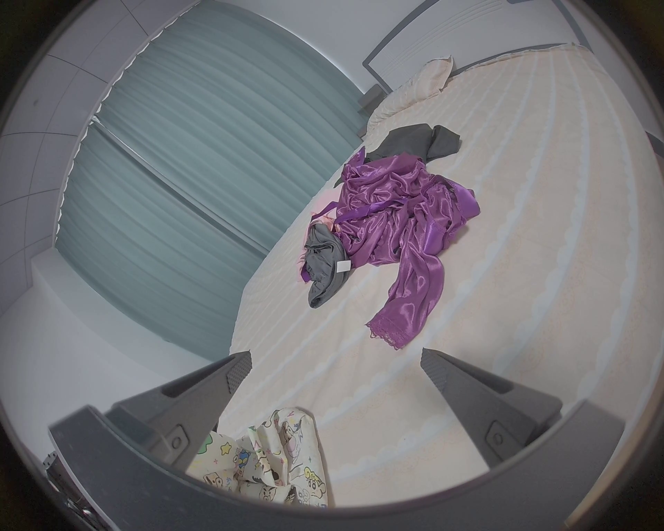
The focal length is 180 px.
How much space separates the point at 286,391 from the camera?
28.9 centimetres

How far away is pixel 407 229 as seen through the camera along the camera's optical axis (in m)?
0.251

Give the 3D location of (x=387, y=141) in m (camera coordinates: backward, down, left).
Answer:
(-0.419, -0.341, -0.154)

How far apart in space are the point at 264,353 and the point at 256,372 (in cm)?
5.9

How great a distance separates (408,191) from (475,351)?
0.259 meters

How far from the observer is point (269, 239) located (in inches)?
60.00

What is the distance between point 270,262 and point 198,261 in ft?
3.084

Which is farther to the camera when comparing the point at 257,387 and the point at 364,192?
the point at 257,387

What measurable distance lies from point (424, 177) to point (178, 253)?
1.882 m

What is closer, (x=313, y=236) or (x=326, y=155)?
(x=313, y=236)

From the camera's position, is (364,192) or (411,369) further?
(364,192)

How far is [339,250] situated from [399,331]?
0.657 ft

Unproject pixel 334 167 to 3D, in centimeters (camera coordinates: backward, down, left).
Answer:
(-147.7, -87.9, -3.1)

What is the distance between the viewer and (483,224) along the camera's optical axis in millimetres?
184

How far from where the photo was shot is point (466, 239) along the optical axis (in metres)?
0.196

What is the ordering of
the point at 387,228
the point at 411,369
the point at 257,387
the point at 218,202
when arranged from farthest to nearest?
the point at 218,202 → the point at 257,387 → the point at 387,228 → the point at 411,369

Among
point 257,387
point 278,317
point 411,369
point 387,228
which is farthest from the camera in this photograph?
point 278,317

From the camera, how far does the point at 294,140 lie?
4.248 feet

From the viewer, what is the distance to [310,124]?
128.1 centimetres

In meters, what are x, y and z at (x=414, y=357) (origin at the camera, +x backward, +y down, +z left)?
(-0.171, 0.099, -0.090)

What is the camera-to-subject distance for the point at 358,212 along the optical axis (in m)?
0.322

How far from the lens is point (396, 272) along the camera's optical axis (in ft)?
0.875

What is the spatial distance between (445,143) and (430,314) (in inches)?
14.48
